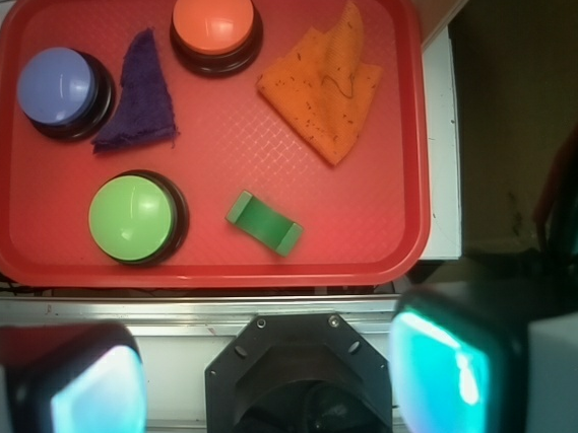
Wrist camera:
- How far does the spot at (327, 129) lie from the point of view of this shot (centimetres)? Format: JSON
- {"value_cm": 29.4}
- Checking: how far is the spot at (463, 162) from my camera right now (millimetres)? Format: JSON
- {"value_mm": 335}
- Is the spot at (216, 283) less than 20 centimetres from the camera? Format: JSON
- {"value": false}
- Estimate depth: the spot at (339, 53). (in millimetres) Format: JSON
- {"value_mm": 273}
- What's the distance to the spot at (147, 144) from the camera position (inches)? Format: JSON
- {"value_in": 11.6}
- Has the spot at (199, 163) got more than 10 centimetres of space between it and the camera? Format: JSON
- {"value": true}
